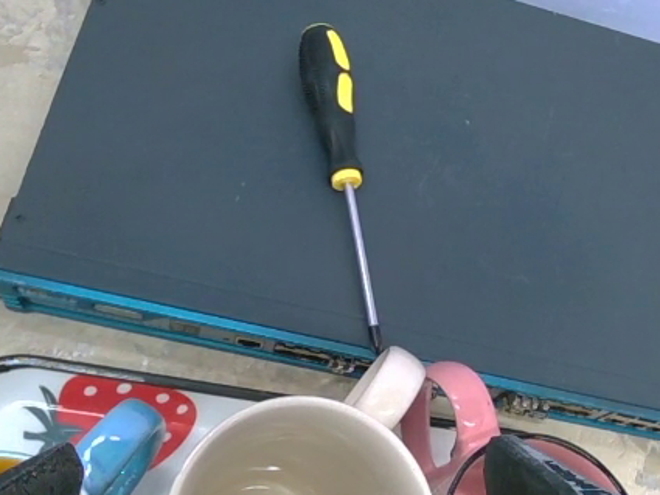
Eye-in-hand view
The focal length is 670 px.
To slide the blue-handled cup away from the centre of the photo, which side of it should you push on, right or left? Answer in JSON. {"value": "right"}
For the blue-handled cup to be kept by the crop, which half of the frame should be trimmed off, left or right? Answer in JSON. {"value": "right"}
